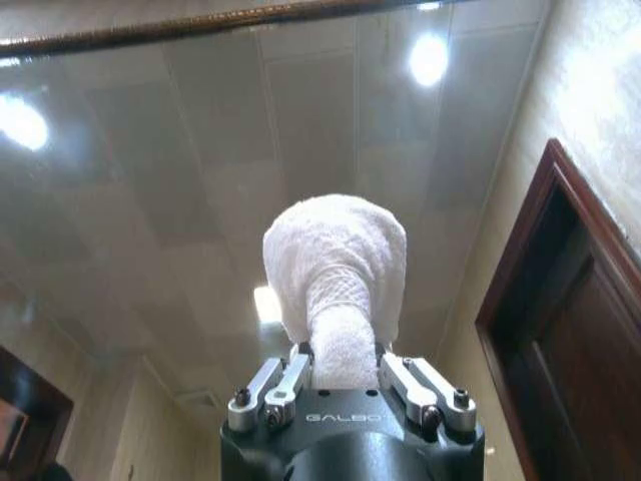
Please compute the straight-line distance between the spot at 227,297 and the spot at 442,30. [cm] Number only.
128.9
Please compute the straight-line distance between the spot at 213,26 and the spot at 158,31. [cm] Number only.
11.6
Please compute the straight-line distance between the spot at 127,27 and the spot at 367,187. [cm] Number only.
91.2
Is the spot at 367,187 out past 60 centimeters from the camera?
yes
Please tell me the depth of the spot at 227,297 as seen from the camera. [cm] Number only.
166.6
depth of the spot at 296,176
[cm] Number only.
129.0
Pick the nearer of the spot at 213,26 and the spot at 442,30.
spot at 213,26
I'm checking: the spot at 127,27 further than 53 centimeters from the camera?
yes
